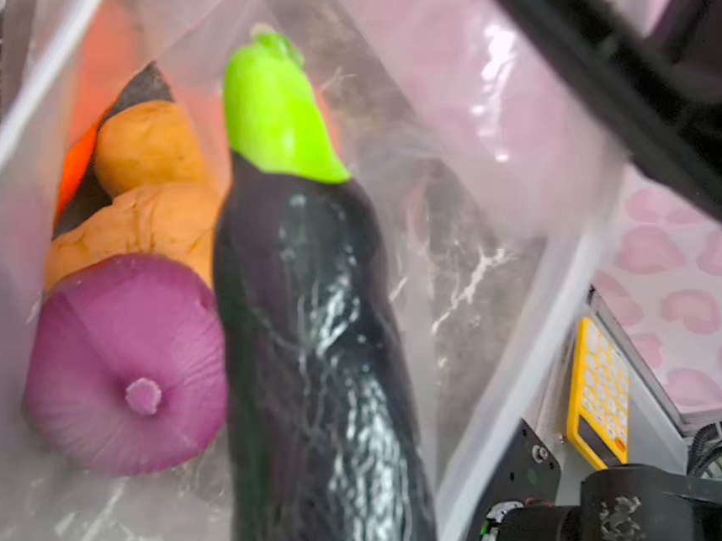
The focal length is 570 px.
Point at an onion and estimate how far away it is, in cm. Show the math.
Location: (126, 363)
Opposite edges: (125, 255), (125, 474)
Size in pixels = 474 − 255 = 219 px
Physical size ≈ 7.2 cm
Depth = focal length × physical size ÷ size in pixels = 570 × 7.2 ÷ 219 = 18.7 cm
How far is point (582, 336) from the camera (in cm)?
55.3
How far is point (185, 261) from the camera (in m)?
0.23
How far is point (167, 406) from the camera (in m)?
0.19
